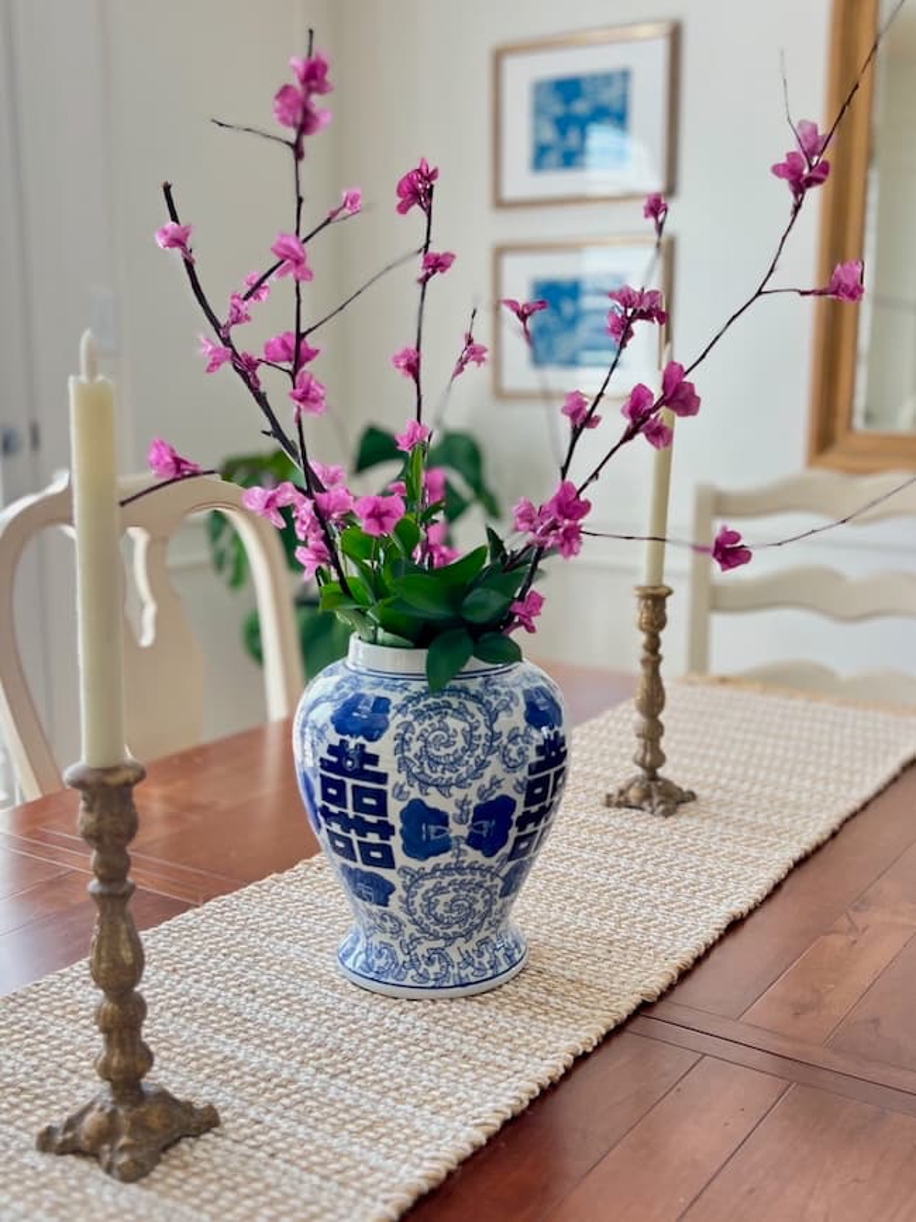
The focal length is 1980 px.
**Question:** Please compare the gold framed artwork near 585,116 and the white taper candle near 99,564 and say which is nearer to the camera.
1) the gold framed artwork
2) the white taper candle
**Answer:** 2)

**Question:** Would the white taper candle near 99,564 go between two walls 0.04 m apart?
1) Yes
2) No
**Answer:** 1)

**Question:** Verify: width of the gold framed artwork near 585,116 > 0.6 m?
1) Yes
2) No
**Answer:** 2)

